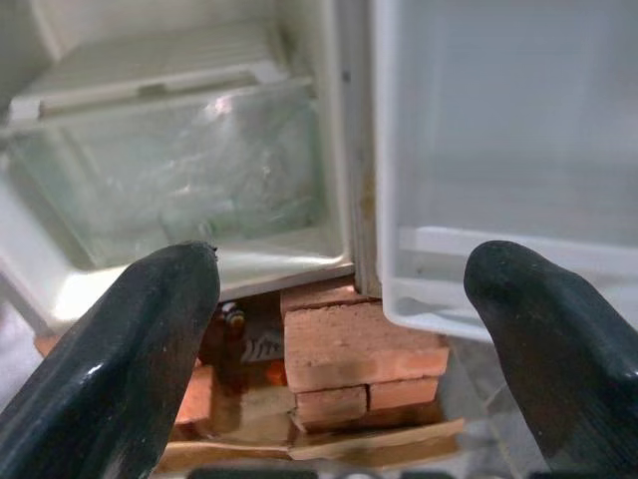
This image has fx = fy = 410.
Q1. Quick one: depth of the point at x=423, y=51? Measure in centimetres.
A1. 26.0

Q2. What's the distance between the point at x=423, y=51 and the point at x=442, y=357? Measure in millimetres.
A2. 376

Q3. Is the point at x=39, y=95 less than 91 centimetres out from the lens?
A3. yes

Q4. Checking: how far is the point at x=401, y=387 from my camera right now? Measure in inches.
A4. 21.0

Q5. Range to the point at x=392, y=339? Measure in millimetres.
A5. 519

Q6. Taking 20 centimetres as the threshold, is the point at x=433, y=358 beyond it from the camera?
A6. yes

